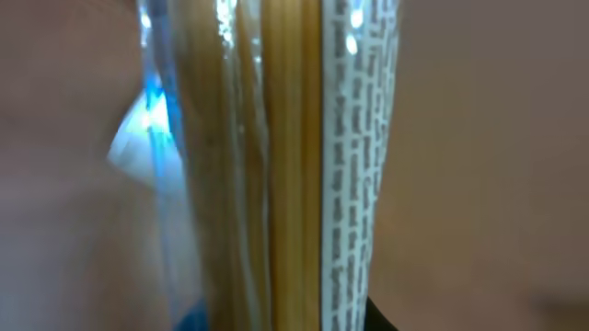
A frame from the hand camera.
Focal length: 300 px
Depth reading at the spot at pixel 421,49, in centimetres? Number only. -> 30
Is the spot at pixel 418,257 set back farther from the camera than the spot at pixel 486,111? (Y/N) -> Y
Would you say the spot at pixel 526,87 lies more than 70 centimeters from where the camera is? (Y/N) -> N
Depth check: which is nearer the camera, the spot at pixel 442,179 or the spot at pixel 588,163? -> spot at pixel 588,163
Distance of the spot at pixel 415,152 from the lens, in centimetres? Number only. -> 40
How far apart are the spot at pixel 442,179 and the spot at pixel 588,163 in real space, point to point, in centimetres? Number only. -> 15
